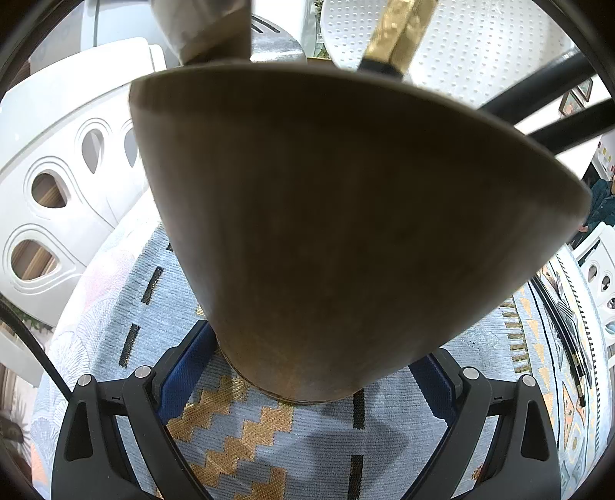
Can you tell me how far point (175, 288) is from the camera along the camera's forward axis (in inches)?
4.94

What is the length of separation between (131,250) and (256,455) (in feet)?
0.49

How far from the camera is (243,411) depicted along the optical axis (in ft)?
0.30

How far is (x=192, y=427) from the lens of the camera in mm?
81

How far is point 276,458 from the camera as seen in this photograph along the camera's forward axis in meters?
0.08

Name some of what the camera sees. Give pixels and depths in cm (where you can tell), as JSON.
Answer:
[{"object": "black collar", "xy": [381, 67]}, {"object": "tapered wooden utensil holder", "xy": [346, 215]}, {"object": "blue patterned table mat", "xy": [268, 434], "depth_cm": 8.7}, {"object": "pale spatula", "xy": [207, 23]}, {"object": "white perforated skimmer", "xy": [468, 50]}]

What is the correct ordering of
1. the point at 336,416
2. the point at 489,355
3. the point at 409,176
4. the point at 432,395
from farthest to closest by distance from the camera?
the point at 489,355
the point at 336,416
the point at 432,395
the point at 409,176

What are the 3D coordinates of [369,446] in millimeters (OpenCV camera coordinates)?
(32, 95, 86)

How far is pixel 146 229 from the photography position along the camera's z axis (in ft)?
0.48

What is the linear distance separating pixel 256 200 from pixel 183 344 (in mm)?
82

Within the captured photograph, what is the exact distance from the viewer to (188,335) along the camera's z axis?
0.307 ft

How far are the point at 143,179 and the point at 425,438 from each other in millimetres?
359

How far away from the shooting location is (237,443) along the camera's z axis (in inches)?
3.19

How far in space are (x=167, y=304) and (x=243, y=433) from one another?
8.2 cm

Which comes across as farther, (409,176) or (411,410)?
(411,410)

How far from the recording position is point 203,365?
0.309 ft

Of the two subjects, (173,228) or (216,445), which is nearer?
(173,228)

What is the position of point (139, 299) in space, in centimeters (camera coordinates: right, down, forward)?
(-9.9, 2.6, 11.4)
